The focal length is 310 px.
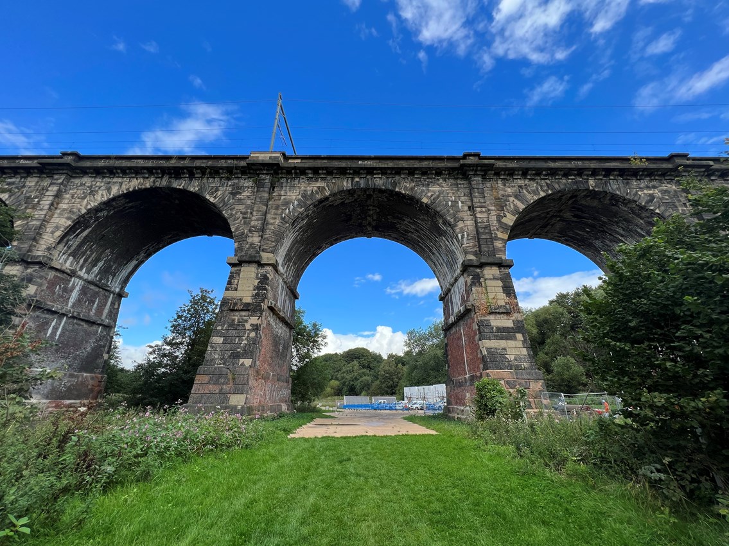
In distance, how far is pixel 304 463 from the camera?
583 cm

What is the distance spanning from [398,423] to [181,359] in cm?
1375

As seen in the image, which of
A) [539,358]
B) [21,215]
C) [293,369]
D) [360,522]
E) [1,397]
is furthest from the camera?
[539,358]

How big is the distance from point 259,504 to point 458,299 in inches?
461

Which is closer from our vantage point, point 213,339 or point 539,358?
point 213,339

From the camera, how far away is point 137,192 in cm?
1409

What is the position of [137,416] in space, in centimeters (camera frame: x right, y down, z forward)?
(-537, 341, 744)

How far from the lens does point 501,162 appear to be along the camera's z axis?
14.8 metres

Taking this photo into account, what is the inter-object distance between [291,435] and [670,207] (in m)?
17.6

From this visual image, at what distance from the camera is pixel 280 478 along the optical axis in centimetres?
484

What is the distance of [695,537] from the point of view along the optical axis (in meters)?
2.86

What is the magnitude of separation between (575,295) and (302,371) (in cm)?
3932

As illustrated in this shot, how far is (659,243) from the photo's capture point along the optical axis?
4.27 meters

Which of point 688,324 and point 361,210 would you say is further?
point 361,210

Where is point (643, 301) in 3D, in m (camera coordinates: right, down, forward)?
(3.67, 0.38, 4.13)

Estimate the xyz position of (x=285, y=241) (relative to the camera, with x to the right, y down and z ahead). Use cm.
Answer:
(-347, -138, 1380)

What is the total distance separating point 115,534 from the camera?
2.95m

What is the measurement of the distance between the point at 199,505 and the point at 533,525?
12.3 feet

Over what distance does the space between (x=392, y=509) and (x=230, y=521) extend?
72.1 inches

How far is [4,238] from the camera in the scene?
1134cm

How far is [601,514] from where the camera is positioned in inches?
136

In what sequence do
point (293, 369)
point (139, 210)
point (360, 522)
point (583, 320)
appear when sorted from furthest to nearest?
point (293, 369)
point (139, 210)
point (583, 320)
point (360, 522)

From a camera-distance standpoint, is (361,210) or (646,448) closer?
(646,448)
